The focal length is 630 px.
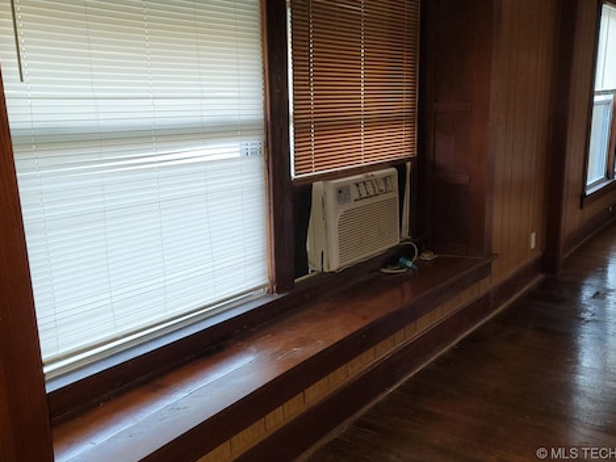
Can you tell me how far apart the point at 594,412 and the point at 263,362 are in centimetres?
140

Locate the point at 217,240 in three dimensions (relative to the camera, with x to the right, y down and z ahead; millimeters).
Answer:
(-332, 36, 2297)

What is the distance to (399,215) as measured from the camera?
338 centimetres

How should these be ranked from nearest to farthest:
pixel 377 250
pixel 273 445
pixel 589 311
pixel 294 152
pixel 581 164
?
pixel 273 445 → pixel 294 152 → pixel 377 250 → pixel 589 311 → pixel 581 164

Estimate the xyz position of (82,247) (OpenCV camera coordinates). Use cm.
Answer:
(-65, 5, 182)

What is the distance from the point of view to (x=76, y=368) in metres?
1.87

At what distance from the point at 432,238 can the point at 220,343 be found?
172cm

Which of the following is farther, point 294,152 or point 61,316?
point 294,152

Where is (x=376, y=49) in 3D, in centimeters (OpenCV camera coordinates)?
(33, -87, 299)

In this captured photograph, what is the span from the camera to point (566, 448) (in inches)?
90.6

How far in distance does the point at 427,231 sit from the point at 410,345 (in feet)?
2.97

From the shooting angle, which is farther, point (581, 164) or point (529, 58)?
point (581, 164)

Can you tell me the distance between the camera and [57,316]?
1778 mm

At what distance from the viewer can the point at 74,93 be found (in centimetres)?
174

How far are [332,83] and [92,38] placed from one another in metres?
1.21

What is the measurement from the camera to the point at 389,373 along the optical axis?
2.80 meters

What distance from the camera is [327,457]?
7.60ft

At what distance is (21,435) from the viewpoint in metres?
1.35

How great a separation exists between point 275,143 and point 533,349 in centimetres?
175

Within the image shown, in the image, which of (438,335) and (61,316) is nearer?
(61,316)

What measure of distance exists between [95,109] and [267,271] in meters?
1.02

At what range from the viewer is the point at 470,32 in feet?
10.8

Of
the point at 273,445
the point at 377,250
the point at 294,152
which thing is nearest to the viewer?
the point at 273,445
